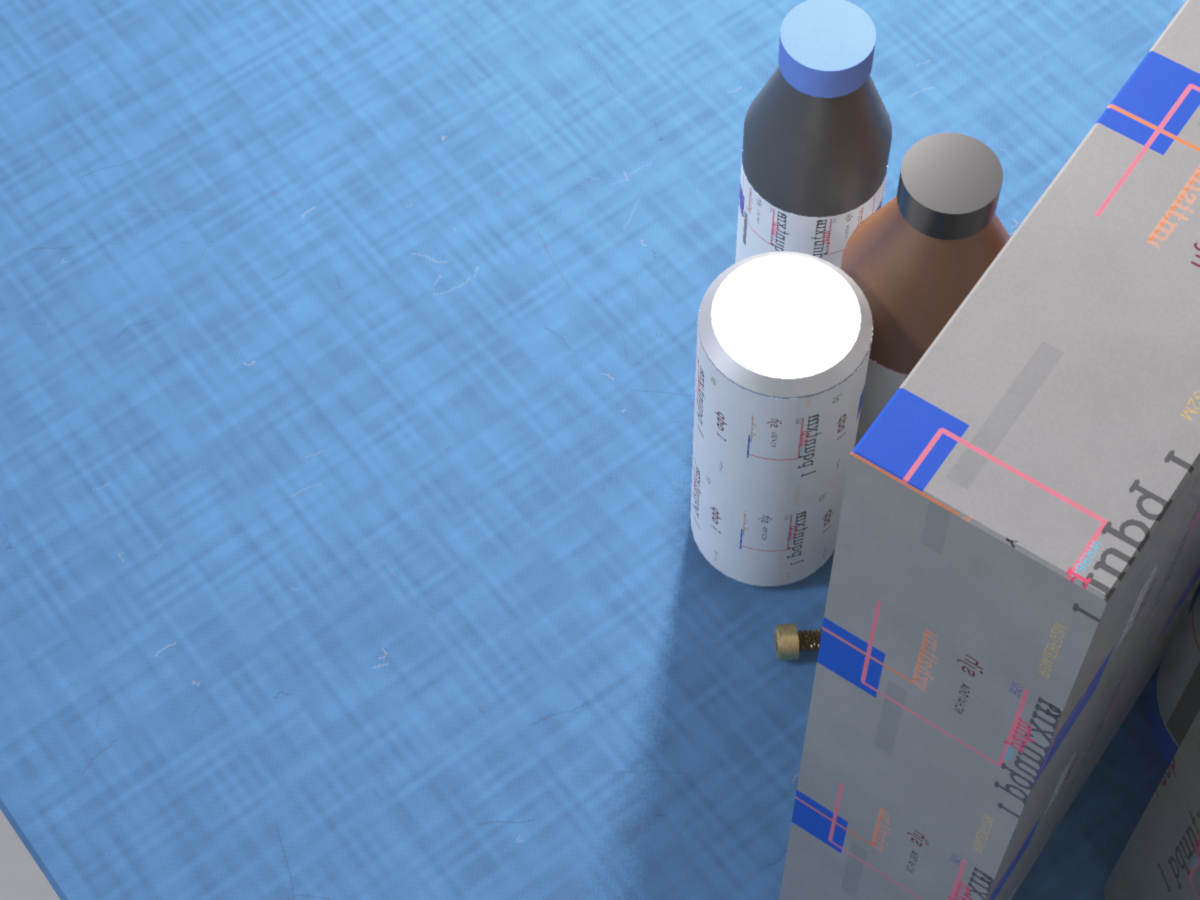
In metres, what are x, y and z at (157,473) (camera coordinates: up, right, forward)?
(-0.008, -0.160, 0.797)

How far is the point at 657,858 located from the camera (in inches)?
28.35

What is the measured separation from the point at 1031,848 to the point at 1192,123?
25.1 cm

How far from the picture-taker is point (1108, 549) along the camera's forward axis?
445mm

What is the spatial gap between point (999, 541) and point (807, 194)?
11.59 inches

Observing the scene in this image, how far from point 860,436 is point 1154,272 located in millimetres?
264

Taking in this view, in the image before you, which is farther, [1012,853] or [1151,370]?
[1012,853]

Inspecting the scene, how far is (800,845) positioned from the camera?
0.654m

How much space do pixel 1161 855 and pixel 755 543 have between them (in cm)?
17.0

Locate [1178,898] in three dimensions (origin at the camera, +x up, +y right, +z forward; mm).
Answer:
(-130, 167, 638)

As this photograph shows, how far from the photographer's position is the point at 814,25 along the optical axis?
0.693 metres

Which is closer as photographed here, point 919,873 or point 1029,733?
point 1029,733

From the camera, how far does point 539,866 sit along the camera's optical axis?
72.0 cm

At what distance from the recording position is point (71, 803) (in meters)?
0.734

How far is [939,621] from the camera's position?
49.1cm

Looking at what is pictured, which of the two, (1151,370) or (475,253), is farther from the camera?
(475,253)

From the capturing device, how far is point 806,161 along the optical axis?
2.343 feet

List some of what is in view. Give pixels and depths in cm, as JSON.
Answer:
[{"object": "can", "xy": [776, 414], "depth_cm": 66.5}]
